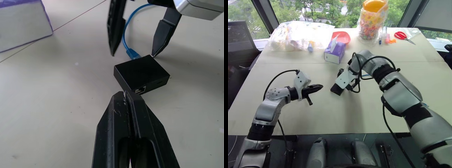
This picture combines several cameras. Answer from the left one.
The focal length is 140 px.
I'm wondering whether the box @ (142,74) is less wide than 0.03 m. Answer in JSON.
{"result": false}
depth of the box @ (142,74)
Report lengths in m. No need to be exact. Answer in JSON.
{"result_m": 0.16}
